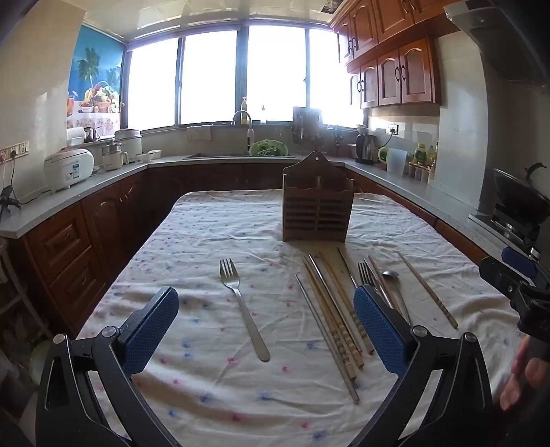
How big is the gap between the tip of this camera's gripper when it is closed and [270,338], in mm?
137

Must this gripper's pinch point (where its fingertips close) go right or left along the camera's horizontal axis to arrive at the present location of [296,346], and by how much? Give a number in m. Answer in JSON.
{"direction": "right", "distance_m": 0.036}

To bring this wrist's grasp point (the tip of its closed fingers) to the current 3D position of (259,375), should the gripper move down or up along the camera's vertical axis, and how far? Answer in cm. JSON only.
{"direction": "down", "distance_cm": 11.9}

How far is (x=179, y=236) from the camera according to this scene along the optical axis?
0.451 m

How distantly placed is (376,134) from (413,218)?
159.8 centimetres

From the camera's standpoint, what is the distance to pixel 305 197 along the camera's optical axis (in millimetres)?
407

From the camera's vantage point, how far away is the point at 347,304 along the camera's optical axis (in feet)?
0.896

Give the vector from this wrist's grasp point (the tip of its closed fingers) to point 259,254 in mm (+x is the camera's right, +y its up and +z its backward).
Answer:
(-9, -19, -265)

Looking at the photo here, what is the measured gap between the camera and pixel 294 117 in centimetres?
161.5

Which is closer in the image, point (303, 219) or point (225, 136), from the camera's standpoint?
point (303, 219)

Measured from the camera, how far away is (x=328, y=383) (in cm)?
16.6

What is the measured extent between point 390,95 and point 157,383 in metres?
1.666

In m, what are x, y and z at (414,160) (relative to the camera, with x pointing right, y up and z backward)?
(1.014, 0.443, -1.131)

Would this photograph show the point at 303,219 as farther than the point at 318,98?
No

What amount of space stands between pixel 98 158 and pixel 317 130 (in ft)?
5.951

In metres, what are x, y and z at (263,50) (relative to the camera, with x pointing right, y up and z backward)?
(-0.008, 1.763, -1.604)

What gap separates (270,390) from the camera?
16.3 cm

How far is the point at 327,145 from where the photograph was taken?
1.686m

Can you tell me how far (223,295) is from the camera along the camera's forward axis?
292 mm

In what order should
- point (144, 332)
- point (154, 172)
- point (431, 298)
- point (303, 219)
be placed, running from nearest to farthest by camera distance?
1. point (144, 332)
2. point (431, 298)
3. point (303, 219)
4. point (154, 172)

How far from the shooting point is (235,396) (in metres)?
0.154

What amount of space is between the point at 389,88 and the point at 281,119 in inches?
43.03

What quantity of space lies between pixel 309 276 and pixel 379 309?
0.866 ft

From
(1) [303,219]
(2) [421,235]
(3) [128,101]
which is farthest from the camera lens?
(3) [128,101]

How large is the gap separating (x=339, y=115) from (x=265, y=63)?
3.020ft

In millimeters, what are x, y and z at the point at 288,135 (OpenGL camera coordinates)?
(215, 813, -1786)

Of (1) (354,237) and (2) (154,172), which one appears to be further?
(2) (154,172)
